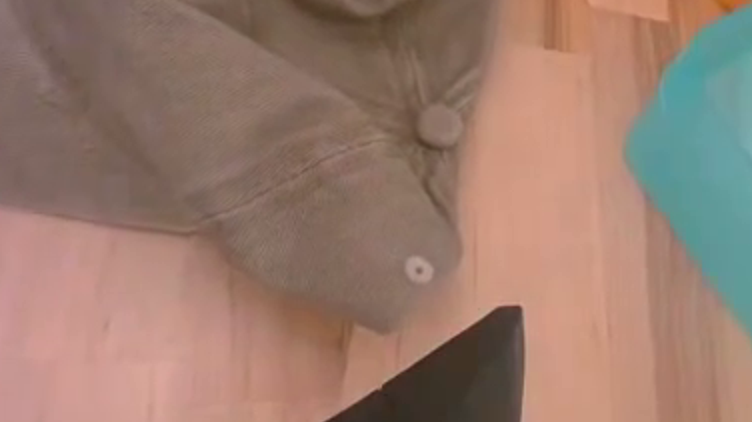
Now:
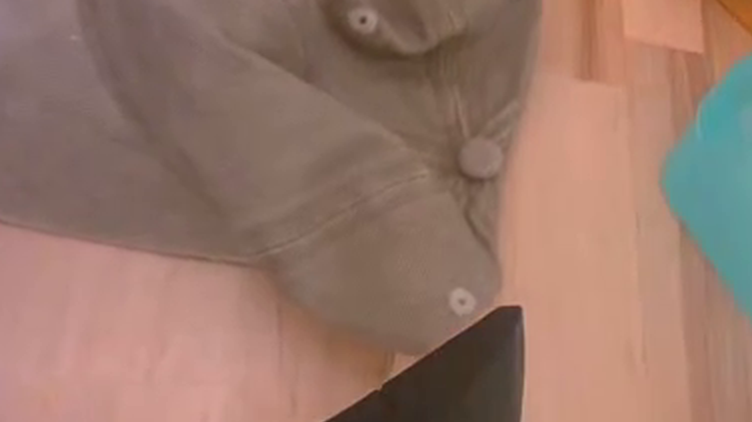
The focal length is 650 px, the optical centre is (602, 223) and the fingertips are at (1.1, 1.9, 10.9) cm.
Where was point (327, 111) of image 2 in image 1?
[275, 71]
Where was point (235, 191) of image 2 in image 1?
[175, 153]
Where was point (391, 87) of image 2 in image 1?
[344, 49]
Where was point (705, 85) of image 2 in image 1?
[670, 53]
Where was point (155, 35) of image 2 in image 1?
out of view
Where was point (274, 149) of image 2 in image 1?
[218, 109]
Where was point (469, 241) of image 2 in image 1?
[427, 209]
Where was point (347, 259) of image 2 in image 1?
[298, 225]
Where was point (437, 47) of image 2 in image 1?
[392, 9]
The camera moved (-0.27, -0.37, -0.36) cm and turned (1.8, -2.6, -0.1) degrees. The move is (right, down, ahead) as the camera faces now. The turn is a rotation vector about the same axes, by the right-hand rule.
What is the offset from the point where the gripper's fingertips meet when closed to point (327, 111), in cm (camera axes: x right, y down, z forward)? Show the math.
In image 1: (275, 71)
Lens distortion: small
Corrected for the turn = (275, 71) rotated by (-1.8, 2.6, 0.1) degrees = (313, 95)
Disparity in y = 95 - 111 = -16 px
Pixels from centre = 95 - 223 = -128 px
Depth = (focal length * move down - pixels from centre * move ahead) / disparity = (650 * (-0.37) - (-128) * (-0.36)) / (-16) = (-240.5 - 46.08) / (-16) = -286.58 / (-16) = 17.9 cm
Right of the camera = (x - centre x) * depth / focal length = (327 - 602) * 17.9 / 650 = -7.6 cm
Down from the camera = (y - centre y) * depth / focal length = (111 - 223) * 17.9 / 650 = -3.1 cm
Offset = (right, down, depth) - fingertips = (-7.6, -3.1, 17.9) - (1.1, 1.9, 10.9) = (-8.7, -5.0, 7.0) cm
If I closed now, would that point be between the fingertips? no
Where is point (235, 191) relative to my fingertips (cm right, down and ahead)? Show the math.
In image 1: (175, 153)
Lens distortion: small
Corrected for the turn = (175, 153) rotated by (-1.8, 2.6, 0.1) degrees = (217, 175)
Disparity in x = 217 - 235 = -18 px
Pixels from centre = 217 - 602 = -385 px
Depth = (focal length * move right - pixels from centre * move ahead) / disparity = (650 * (-0.27) - (-385) * (-0.36)) / (-18) = (-175.5 - 138.6) / (-18) = -314.1 / (-18) = 17.5 cm
Right of the camera = (x - centre x) * depth / focal length = (235 - 602) * 17.5 / 650 = -9.9 cm
Down from the camera = (y - centre y) * depth / focal length = (191 - 223) * 17.5 / 650 = -0.9 cm
Offset = (right, down, depth) - fingertips = (-9.9, -0.9, 17.5) - (1.1, 1.9, 10.9) = (-11.0, -2.8, 6.6) cm
If I closed now, would that point be between the fingertips? no
